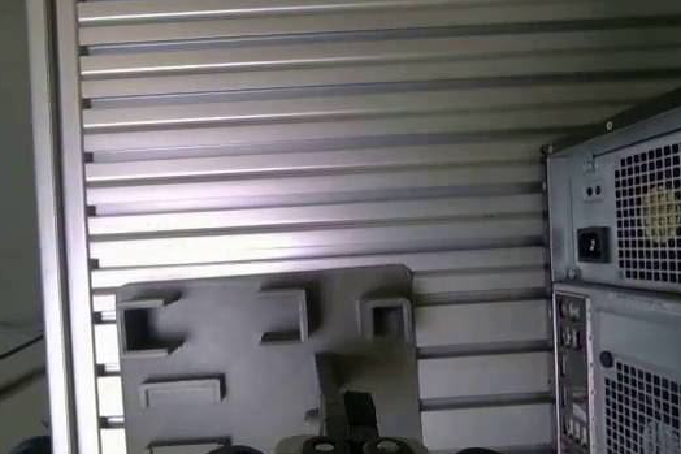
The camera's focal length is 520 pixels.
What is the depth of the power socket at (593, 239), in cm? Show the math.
True size ≈ 2.4 cm
Opposite edges: (593, 227), (593, 262)
Size in pixels = 262 - 227 = 35 px
Depth = focal length × true size / size in pixels = 520 × 2.4 / 35 = 35.7 cm
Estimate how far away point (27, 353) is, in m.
1.180
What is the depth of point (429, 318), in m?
0.382
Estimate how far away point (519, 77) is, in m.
0.377
